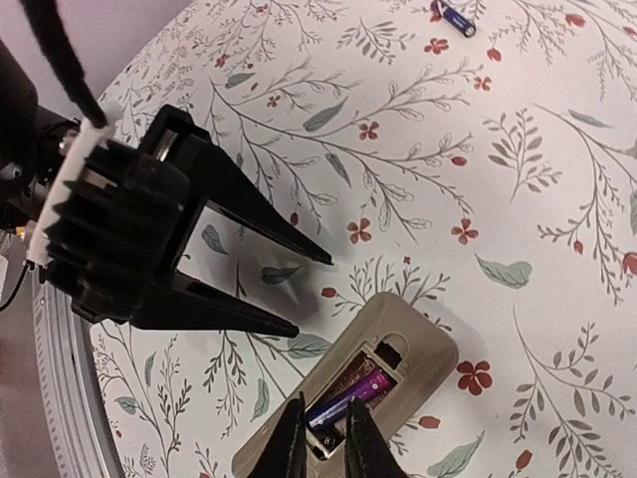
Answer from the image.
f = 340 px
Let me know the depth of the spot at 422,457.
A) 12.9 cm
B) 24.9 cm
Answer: A
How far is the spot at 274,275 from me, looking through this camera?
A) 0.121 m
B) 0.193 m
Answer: B
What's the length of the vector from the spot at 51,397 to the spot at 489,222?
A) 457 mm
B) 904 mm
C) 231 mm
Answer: A
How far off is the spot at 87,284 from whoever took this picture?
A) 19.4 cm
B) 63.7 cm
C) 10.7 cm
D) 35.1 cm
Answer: C
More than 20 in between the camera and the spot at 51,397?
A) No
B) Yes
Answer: A
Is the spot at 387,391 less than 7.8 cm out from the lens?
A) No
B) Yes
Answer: A
